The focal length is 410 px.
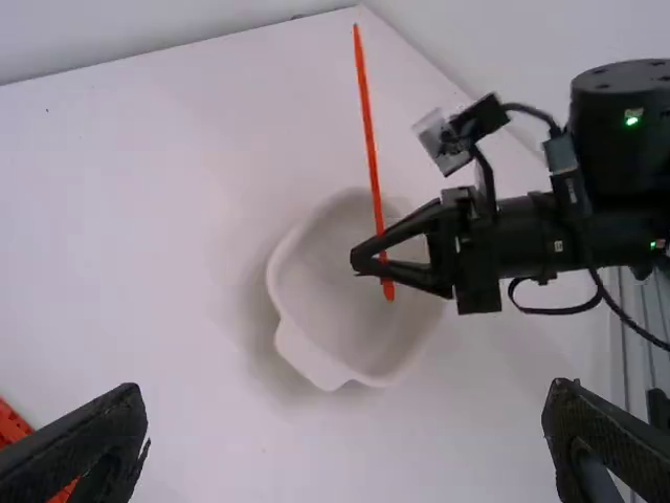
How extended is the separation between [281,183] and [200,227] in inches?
4.19

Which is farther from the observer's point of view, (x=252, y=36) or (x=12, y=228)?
(x=252, y=36)

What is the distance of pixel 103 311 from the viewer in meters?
0.271

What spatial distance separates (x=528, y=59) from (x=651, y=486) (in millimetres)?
835

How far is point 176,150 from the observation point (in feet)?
1.236

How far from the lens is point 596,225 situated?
25.2cm

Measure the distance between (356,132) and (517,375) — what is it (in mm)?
353

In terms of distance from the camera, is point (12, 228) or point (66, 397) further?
point (12, 228)

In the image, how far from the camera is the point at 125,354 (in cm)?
26.3

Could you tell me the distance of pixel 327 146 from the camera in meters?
0.493

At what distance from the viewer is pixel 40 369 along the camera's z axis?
23.7 centimetres

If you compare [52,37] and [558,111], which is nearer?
[52,37]

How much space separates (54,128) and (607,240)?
41.6 cm

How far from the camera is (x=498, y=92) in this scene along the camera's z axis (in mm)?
796

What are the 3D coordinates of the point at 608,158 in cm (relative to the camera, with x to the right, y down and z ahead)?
(15.0, -5.5, 22.9)

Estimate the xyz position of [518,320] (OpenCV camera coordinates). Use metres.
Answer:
(0.209, 0.077, 0.487)

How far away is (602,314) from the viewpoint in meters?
0.594
